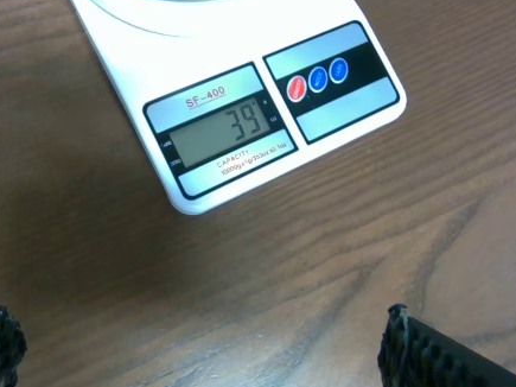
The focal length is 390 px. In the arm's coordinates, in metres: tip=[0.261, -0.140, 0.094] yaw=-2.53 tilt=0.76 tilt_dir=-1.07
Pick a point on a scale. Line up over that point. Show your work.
Scale: pixel (253, 76)
Where the gripper would land: (180, 329)
Gap right in the picture ≈ 0.035 m
Gap up in the picture ≈ 0.130 m
Picture right, in the arm's axes = (cos(yaw), sin(yaw)) = (cos(-2.53), sin(-2.53)) = (-0.819, -0.574)
Picture up, in the arm's axes = (-sin(yaw), cos(yaw)) = (0.574, -0.819)
Move = gap right × picture right + gap up × picture up = 0.035 × (-0.819, -0.574) + 0.130 × (0.574, -0.819) = (0.046, -0.127) m
Goal = tip + move = (0.261, -0.140) + (0.046, -0.127) = (0.307, -0.267) m
Distance to move = √(0.046² + (-0.127)²) = 0.135 m
Lined up before the move (within 0.02 m)? 0.135 ≥ 0.02, so no
